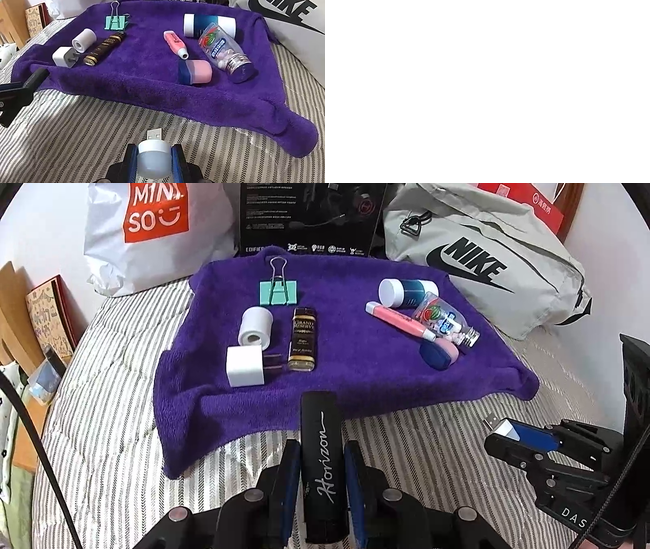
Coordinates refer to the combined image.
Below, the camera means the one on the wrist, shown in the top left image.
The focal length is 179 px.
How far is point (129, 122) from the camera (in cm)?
17.8
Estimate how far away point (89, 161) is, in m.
0.155
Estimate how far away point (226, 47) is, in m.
0.180
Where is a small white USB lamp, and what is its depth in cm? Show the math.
Location: (153, 158)
Edges: (138, 153), (171, 153)
Apparent size = 171 − 138 = 33 px
Real size ≈ 2.1 cm
Distance from the camera = focal length × real size ÷ apparent size = 179 × 2.1 ÷ 33 = 11.4 cm
